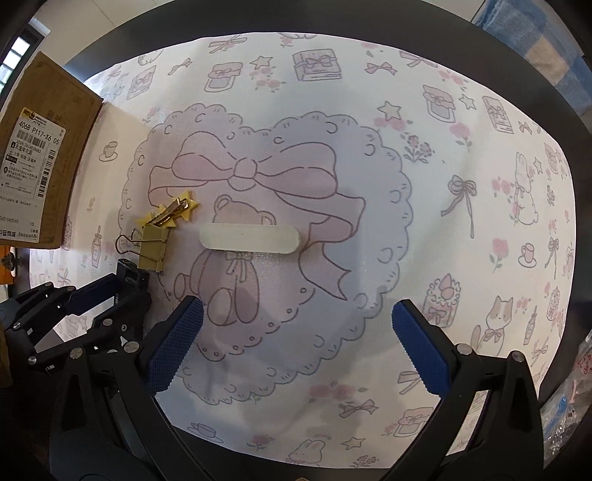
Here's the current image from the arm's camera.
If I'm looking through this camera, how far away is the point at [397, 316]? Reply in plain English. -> Relative to the camera, the point at [397, 316] sits at a depth of 4.1 in.
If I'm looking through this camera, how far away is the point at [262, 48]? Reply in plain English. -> Relative to the camera, the point at [262, 48] sits at a depth of 5.5 in.
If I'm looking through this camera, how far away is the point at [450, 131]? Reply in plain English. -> Relative to the camera, the point at [450, 131] sits at a depth of 4.8 in.
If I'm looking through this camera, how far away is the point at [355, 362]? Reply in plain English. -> Relative to the camera, the point at [355, 362] sits at a depth of 5.0 in.
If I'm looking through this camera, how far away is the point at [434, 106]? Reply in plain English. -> Relative to the camera, the point at [434, 106] sits at a depth of 4.9 in.
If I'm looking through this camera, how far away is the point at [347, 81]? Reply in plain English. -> Relative to the camera, the point at [347, 81] sits at a depth of 5.2 in.
